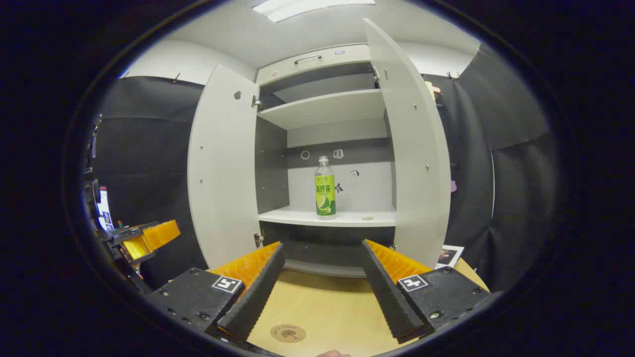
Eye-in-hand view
Operator: From where the camera sits, does point (391, 282) lie nearer than point (415, 115)? Format: JSON
Robot: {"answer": true}
Operator: Estimate the extra distance from the camera to point (297, 166) compared with point (200, 243). Answer in millimetres. A rough figure will do. Format: JSON
Robot: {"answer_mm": 517}
Operator: In the actual world, point (297, 166) is how far from point (200, 243)? Answer in millimetres. A rough figure will do. Format: JSON
Robot: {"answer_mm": 610}
Operator: How far is point (374, 188) from where the picture was taken? Answer in millimetres. A rough figure will do. Format: JSON
Robot: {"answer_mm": 679}
Operator: Depth of point (308, 140) from the viewer? Answer in millimetres. A rough figure will do. Format: JSON
Robot: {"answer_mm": 767}
Operator: How far is point (228, 146) from me, looking through this camera? Answer in millimetres. A rough figure will do. Format: JSON
Robot: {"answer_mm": 413}
